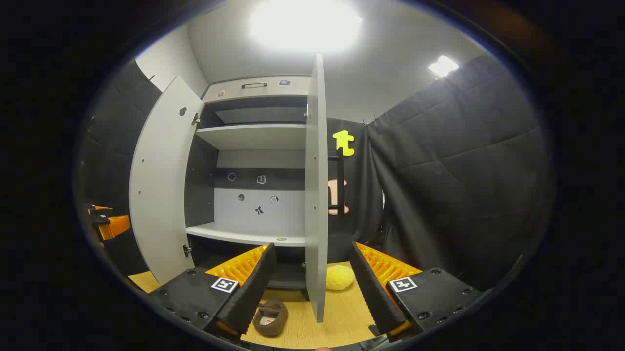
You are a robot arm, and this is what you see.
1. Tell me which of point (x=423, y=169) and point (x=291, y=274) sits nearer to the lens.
point (x=291, y=274)
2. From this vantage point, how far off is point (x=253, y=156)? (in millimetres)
763
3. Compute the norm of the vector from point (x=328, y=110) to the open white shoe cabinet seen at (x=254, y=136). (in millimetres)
977
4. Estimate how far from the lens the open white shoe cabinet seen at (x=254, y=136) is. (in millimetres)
606
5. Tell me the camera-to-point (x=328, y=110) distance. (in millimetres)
1325
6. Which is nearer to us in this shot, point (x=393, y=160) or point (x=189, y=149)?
point (x=189, y=149)
